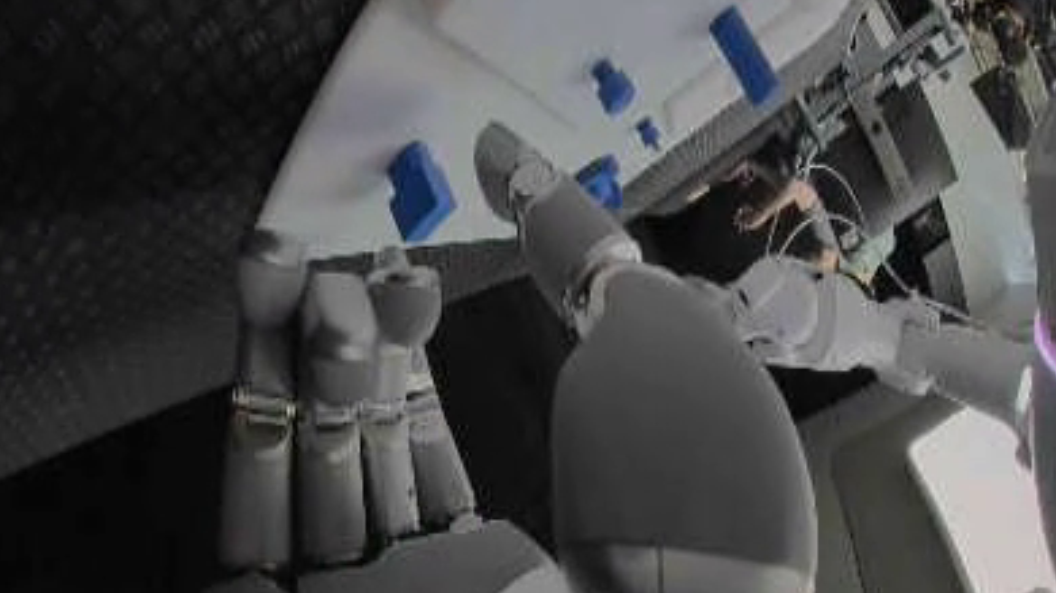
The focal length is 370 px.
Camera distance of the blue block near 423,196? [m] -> 0.120 metres
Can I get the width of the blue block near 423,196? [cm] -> 2.0 centimetres
